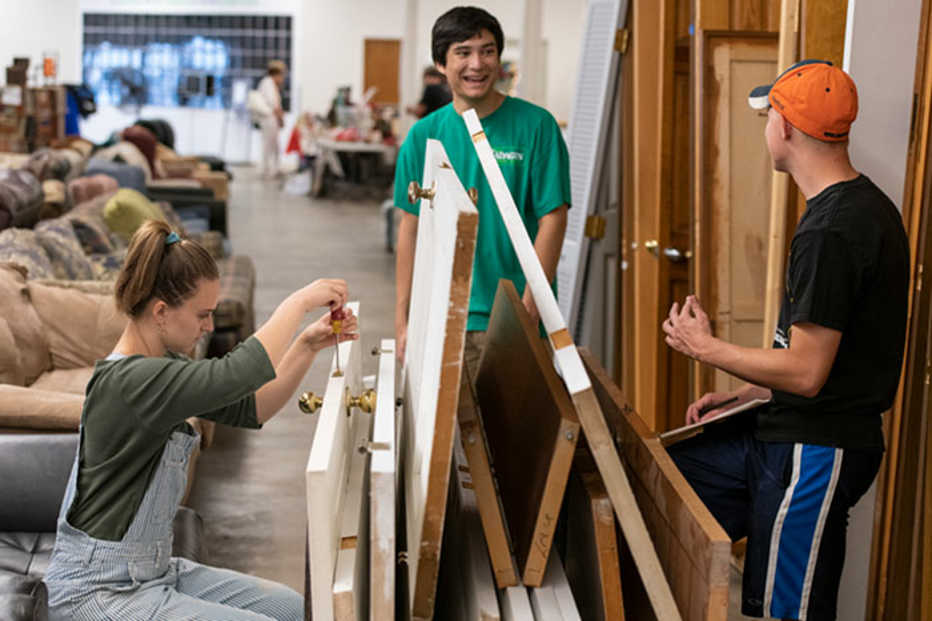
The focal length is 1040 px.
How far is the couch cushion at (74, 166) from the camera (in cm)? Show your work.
Edge pixels: (67, 148), (67, 182)
Real size ≈ 28.8 cm
Size in pixels = 182 − 148 = 34 px
Depth = focal length × real size ÷ size in pixels = 1040 × 28.8 ÷ 34 = 880.9 cm
